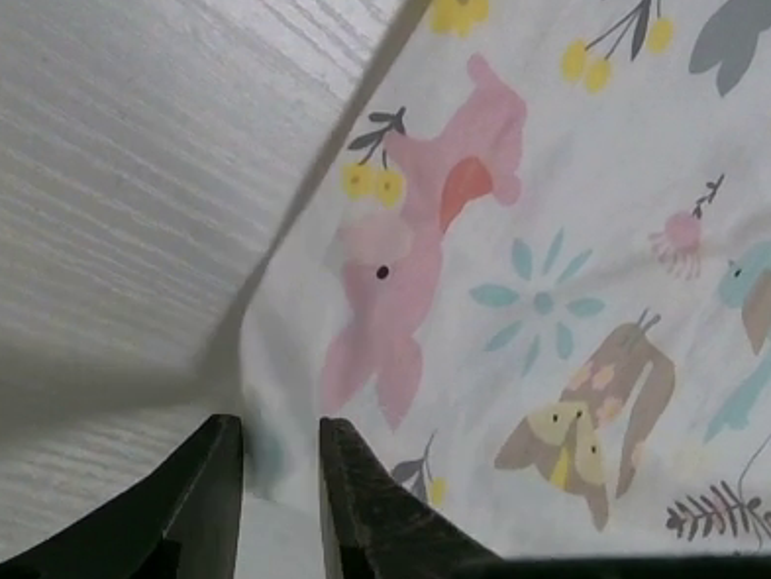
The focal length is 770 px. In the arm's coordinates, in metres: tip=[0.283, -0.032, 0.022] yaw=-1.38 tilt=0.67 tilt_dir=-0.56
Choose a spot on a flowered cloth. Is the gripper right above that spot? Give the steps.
Flowered cloth: pixel (599, 275)
Going straight down, the gripper lands at: (246, 401)
Error right in the picture: about 0.101 m
Error up in the picture: about 0.011 m
Picture right, in the arm's axes = (cos(yaw), sin(yaw)) = (cos(-1.38), sin(-1.38)) = (0.190, -0.982)
Picture up, in the arm's axes = (-sin(yaw), cos(yaw)) = (0.982, 0.190)
Move = error right * picture right + error up * picture up = 0.101 * (0.190, -0.982) + 0.011 * (0.982, 0.190) = (0.030, -0.097) m
Target = tip + move = (0.283, -0.032) + (0.030, -0.097) = (0.313, -0.129) m
Length of the move = sqrt(0.030^2 + (-0.097)^2) = 0.102 m
Lined up (within 0.02 m)? 0.102 >= 0.02, so no
